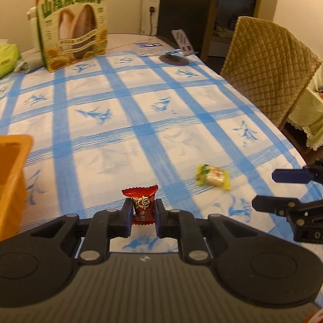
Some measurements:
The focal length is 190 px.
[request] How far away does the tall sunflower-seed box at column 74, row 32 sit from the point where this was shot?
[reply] 34 cm.
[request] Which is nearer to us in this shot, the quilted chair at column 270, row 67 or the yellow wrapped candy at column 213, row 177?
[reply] The yellow wrapped candy.
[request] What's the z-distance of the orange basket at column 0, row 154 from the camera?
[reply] 15 cm.
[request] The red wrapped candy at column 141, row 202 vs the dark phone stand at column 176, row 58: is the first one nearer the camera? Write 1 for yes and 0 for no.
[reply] 1
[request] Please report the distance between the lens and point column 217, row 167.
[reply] 23 cm.
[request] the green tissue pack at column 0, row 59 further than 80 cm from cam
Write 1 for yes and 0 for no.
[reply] 0
